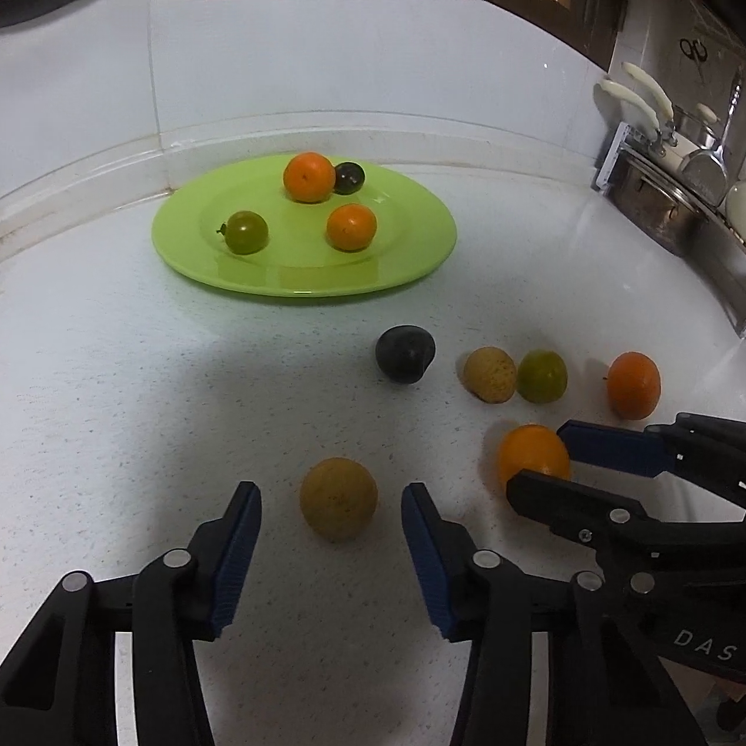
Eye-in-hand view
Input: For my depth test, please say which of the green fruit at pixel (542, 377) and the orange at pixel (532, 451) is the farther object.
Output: The green fruit.
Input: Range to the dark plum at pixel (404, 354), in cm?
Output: 15.4 centimetres.
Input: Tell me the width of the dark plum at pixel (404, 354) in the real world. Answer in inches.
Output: 1.0 inches.
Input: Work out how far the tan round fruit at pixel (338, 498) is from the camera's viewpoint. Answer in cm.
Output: 11.4 centimetres.
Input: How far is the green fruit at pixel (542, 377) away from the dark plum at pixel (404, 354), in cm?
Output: 7.2 centimetres.
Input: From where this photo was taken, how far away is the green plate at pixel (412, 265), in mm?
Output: 196 millimetres.
